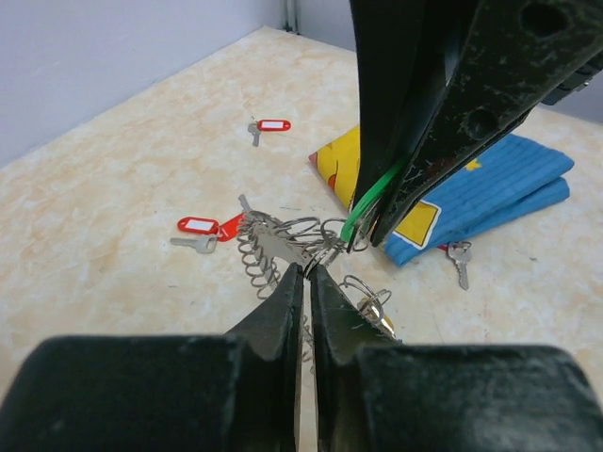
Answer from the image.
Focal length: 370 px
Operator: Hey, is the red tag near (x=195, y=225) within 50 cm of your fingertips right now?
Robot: yes
